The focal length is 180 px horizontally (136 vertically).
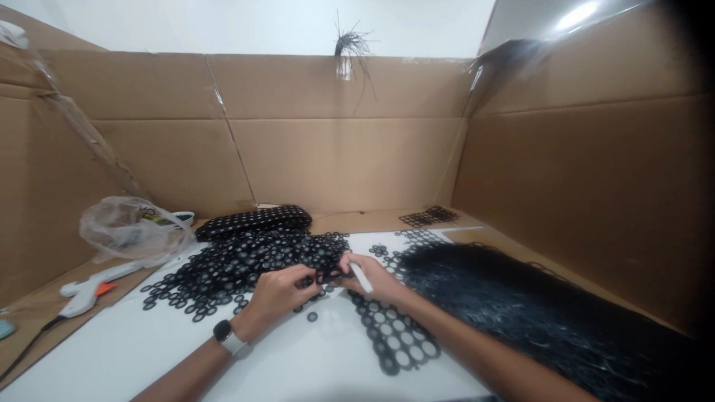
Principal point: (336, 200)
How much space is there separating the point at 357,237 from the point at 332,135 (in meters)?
0.45

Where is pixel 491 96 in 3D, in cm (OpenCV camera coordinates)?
(43.0, -38.3, 49.0)

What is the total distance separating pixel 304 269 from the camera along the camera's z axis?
33.4cm

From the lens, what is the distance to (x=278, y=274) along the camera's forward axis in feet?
1.02

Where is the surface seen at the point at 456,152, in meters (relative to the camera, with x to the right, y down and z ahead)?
(0.435, -0.233, 0.639)

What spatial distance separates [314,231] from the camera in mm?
616

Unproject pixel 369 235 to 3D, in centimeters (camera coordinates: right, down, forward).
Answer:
(11.4, 15.2, 59.1)

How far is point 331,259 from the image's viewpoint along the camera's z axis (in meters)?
0.46

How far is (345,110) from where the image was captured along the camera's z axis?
0.53 m

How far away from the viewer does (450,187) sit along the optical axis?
2.436ft

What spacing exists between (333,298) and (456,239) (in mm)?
451

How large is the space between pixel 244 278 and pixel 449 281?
1.474 feet

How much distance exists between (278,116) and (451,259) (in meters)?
0.71

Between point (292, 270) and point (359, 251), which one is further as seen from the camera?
point (359, 251)

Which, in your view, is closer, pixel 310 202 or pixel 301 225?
pixel 301 225

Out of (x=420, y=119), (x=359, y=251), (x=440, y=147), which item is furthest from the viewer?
(x=440, y=147)

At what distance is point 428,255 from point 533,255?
0.30m

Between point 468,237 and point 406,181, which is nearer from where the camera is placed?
point 468,237

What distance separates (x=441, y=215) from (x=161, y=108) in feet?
3.28

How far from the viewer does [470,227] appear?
634 millimetres

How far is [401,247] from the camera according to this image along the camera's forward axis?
52.9 centimetres

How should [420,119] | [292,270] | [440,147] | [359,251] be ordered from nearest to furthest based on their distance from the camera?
[292,270] < [359,251] < [420,119] < [440,147]

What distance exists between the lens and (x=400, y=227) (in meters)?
0.63
